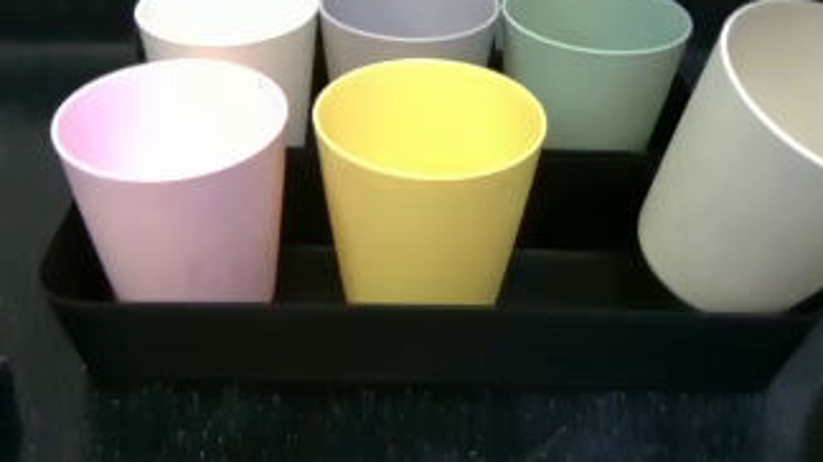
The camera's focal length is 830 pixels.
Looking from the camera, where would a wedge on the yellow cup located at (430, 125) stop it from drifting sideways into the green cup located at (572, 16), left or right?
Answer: right
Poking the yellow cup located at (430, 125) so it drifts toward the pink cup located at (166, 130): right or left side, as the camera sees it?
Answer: right
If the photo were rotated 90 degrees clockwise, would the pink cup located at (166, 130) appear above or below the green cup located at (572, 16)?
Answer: above
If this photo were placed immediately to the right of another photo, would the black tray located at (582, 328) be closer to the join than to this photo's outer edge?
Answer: no
